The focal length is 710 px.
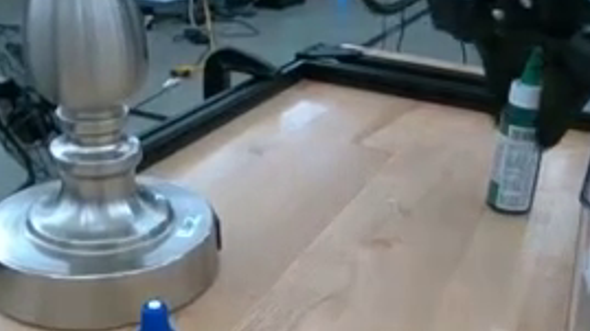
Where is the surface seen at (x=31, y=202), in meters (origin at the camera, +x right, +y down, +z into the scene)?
(-0.147, 0.022, 0.418)

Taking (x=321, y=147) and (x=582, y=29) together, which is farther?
(x=321, y=147)

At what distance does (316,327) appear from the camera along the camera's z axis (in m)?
0.383

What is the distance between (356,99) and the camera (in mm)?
756

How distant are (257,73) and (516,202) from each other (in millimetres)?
328

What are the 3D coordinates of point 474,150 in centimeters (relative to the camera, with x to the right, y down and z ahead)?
(16.4, -1.4, 63.7)

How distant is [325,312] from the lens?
1.307 feet

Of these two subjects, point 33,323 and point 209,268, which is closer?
point 33,323

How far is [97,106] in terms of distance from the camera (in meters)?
0.373

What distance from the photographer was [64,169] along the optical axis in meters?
0.390

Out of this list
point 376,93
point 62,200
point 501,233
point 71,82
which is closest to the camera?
point 71,82

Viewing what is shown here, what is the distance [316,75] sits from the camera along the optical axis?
0.805 metres

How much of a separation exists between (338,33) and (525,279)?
4.356 meters

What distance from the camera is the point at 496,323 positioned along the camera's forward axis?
1.278 ft

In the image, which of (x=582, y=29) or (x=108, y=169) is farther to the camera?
(x=582, y=29)

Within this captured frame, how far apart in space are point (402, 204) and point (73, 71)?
0.262 metres

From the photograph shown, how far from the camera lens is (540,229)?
0.498 meters

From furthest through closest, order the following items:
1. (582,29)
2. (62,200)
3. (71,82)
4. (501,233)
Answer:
(501,233), (582,29), (62,200), (71,82)

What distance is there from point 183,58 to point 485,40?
12.158 ft

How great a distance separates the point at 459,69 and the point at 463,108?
8.6 centimetres

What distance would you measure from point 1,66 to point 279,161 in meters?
1.985

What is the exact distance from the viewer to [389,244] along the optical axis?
1.546 ft

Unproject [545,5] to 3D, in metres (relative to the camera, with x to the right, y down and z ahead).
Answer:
(0.156, -0.100, 0.437)
